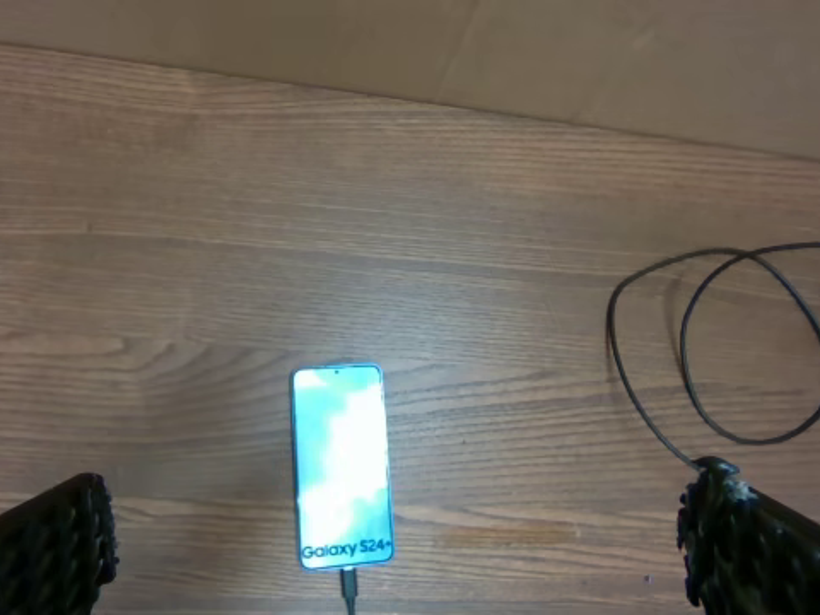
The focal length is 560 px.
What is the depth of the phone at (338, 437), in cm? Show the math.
Physical span ≈ 16.0 cm
Endpoints: (333, 365), (349, 566)
Apparent span = sqrt((349 - 333)^2 + (566 - 365)^2) = 202 px
Distance = focal length * physical span / apparent span = 560 * 16.0 / 202 = 44.4 cm
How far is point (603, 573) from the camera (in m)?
0.476
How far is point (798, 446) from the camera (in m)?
0.534
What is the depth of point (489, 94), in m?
0.537
